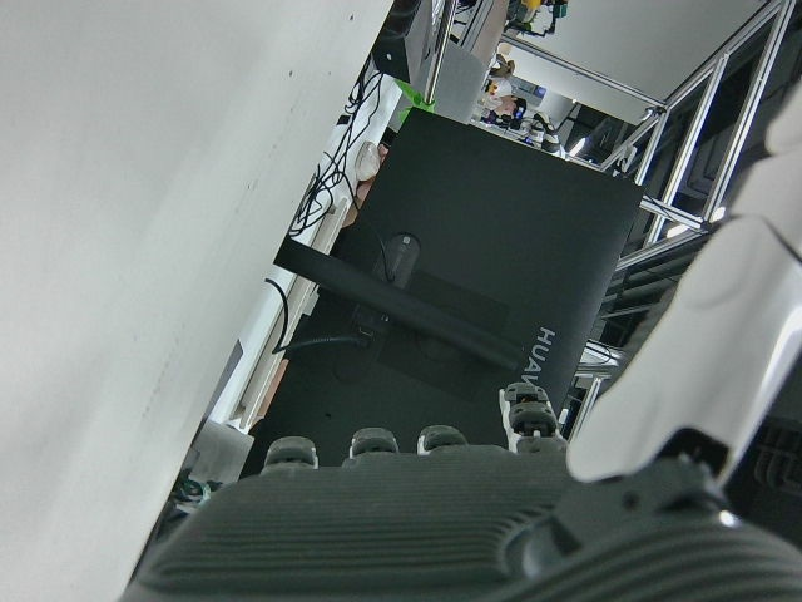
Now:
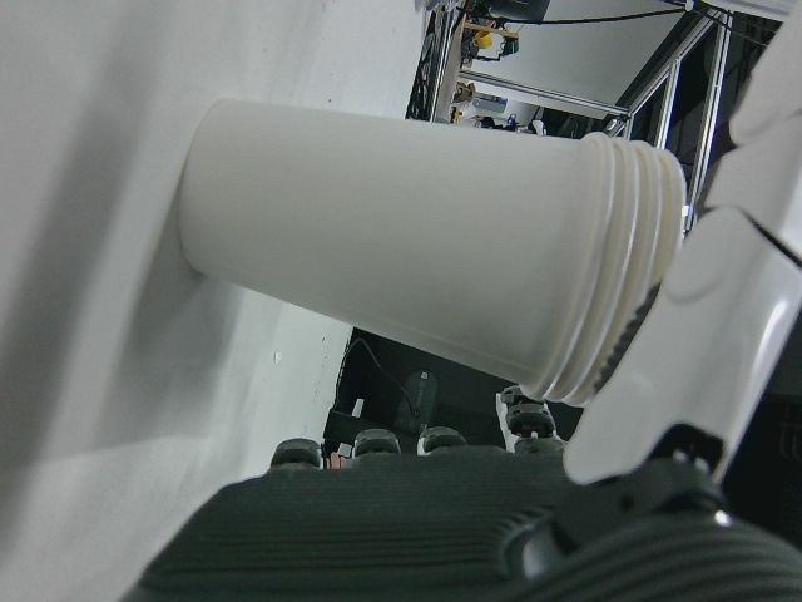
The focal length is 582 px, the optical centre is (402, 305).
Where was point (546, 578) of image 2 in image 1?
on the gripper
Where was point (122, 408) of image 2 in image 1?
out of view
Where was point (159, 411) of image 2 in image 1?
out of view
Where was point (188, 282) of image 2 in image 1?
out of view
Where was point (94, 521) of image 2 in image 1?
out of view
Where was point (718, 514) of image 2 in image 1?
on the gripper
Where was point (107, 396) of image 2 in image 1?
out of view
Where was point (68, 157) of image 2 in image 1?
out of view
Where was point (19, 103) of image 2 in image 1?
out of view
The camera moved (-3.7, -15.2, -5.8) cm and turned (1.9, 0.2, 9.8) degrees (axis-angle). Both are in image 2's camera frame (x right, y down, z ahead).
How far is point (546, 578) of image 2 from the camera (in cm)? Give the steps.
Match in image 1: it moves with the camera, so can't triangulate
Estimated depth ≈ 6.7 cm
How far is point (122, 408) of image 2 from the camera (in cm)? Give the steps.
Match in image 1: out of view, so can't triangulate
Estimated depth ≈ 15.4 cm
